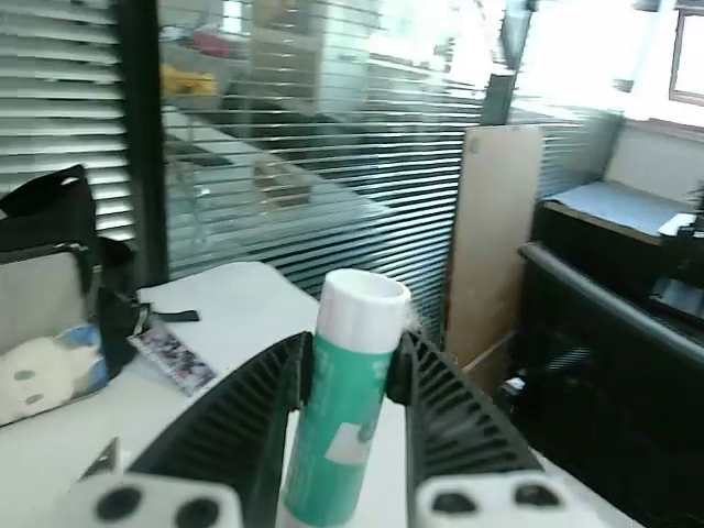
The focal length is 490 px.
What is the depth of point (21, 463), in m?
0.45
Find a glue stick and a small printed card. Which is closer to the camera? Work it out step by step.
Glue stick: at (326, 453), depth ≈ 13.3 cm
Small printed card: at (152, 340), depth ≈ 58.6 cm
Compare the depths: 13.3 < 58.6
Closer to the camera: glue stick
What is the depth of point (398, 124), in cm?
106.2
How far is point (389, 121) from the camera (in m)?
1.04
